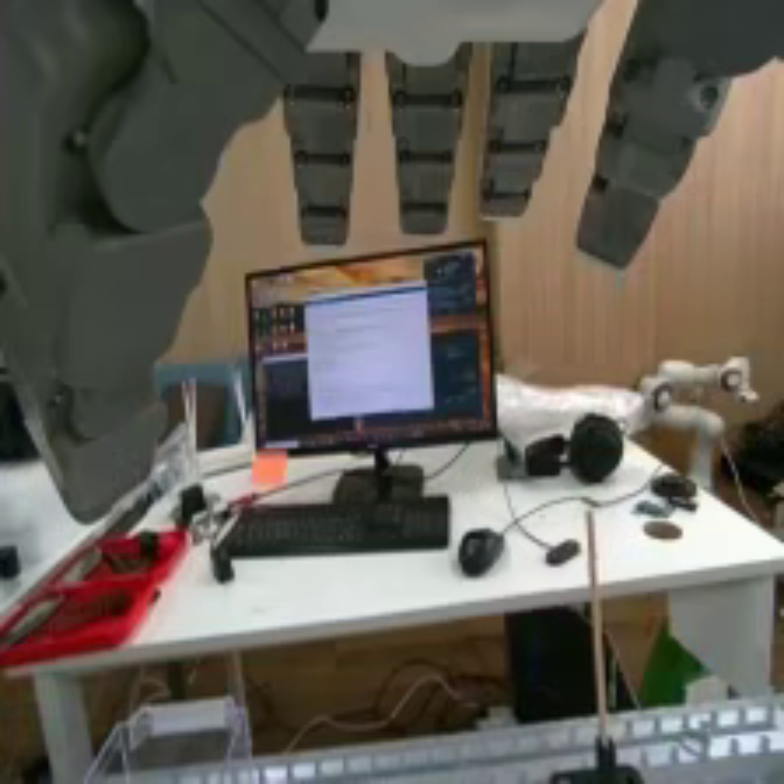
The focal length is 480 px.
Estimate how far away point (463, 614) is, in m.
0.72
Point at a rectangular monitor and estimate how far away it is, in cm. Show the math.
Location: (393, 348)
Edges: (254, 360), (491, 341)
Apparent size = √((491 - 254)² + (360 - 341)²) = 238 px
Physical size ≈ 53.4 cm
Distance = focal length · physical size / apparent size = 480 · 53.4 / 238 = 107.7 cm
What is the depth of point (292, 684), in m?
1.77
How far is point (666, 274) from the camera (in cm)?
252.2
